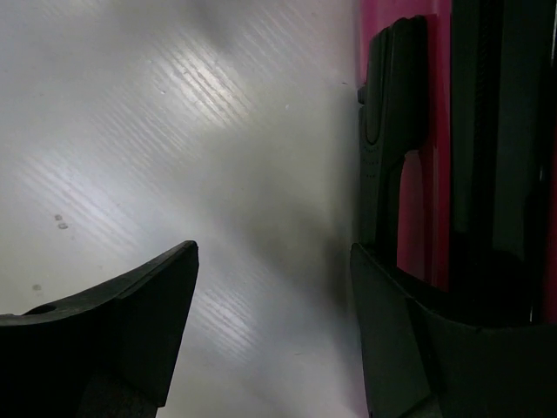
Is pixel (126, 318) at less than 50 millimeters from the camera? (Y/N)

N

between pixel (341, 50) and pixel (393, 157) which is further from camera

pixel (341, 50)

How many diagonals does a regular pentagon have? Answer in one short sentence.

A regular pentagon has five diagonals.

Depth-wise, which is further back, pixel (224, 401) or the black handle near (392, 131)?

pixel (224, 401)

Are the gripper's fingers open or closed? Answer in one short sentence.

The gripper is open, with a clear gap between its two fingers.

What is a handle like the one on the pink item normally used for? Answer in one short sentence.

It is normally used for gripping, so that something can be held, carried or pulled.

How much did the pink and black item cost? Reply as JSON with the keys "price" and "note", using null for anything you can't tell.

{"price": null, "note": "The photo can't show what the item cost."}

